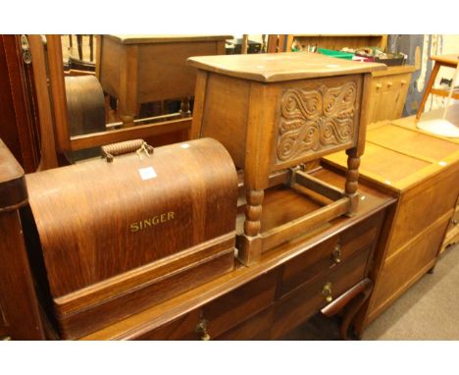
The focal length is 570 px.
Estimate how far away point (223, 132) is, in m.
1.311
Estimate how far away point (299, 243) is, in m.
1.434
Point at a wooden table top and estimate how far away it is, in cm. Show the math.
Pixel: (281, 66)
Opposite edges: (189, 64), (385, 68)
Apparent size = √((385 - 189)² + (68 - 64)²) = 196 px
Real size ≈ 44.3 cm
Depth = focal length × real size / apparent size = 570 × 44.3 / 196 = 128.8 cm
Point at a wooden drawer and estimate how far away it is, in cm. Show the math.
Pixel: (222, 313)
Opposite edges: (135, 339), (275, 291)
Apparent size = √((275 - 135)² + (339 - 291)²) = 148 px
Real size ≈ 34.4 cm
Depth = focal length × real size / apparent size = 570 × 34.4 / 148 = 132.5 cm
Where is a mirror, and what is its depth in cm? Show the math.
Pixel: (125, 87)
Opposite edges: (52, 105), (264, 50)
Apparent size = √((264 - 52)² + (105 - 50)²) = 219 px
Real size ≈ 54.5 cm
Depth = focal length × real size / apparent size = 570 × 54.5 / 219 = 141.8 cm
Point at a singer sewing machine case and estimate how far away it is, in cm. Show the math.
Pixel: (132, 231)
Opposite edges: (44, 278), (236, 178)
Apparent size = √((236 - 44)² + (278 - 178)²) = 216 px
Real size ≈ 42.5 cm
Depth = focal length × real size / apparent size = 570 × 42.5 / 216 = 112.2 cm
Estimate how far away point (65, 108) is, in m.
1.311
